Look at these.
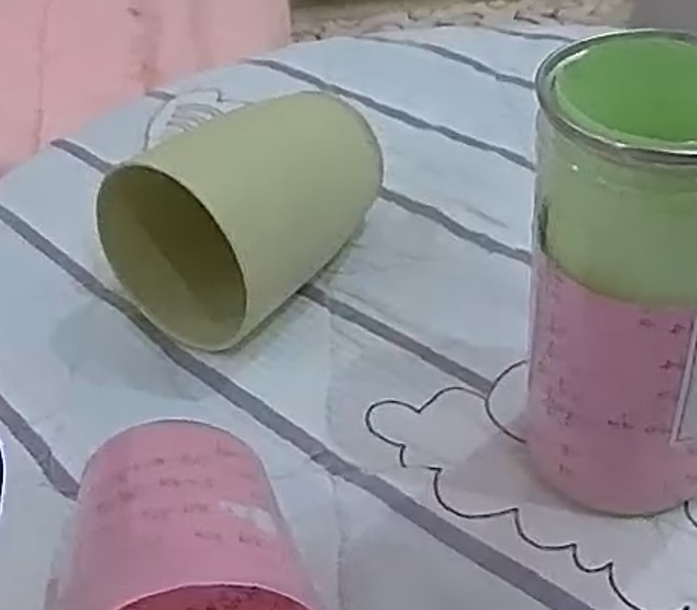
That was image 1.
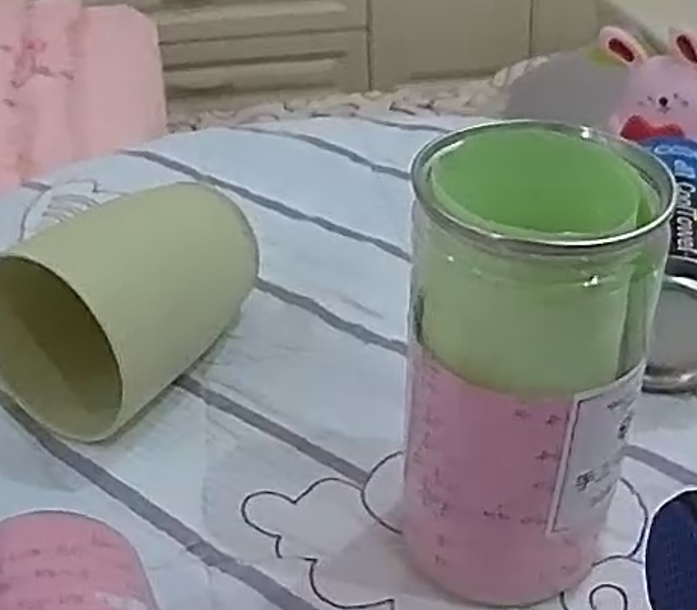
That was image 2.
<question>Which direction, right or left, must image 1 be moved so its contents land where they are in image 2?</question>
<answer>left</answer>
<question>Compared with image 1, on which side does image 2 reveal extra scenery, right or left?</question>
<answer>right</answer>
